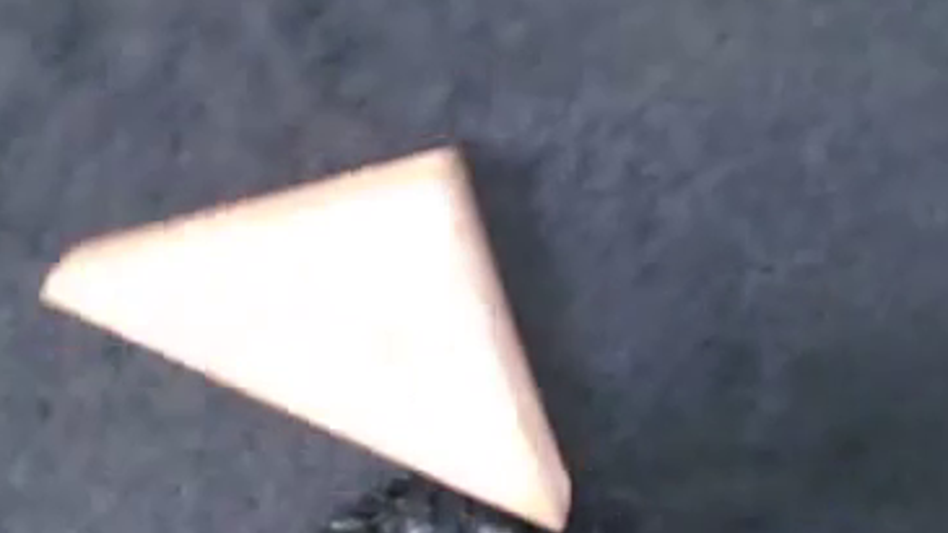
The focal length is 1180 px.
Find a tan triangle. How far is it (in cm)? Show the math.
Pixel: (333, 321)
Edges: (298, 417), (417, 154)
Apparent size = √((417 - 298)² + (417 - 154)²) = 289 px
Physical size ≈ 2.4 cm
Distance from the camera = focal length × physical size / apparent size = 1180 × 2.4 / 289 = 9.8 cm
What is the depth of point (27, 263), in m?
0.10
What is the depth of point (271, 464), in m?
0.11
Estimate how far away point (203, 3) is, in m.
0.09
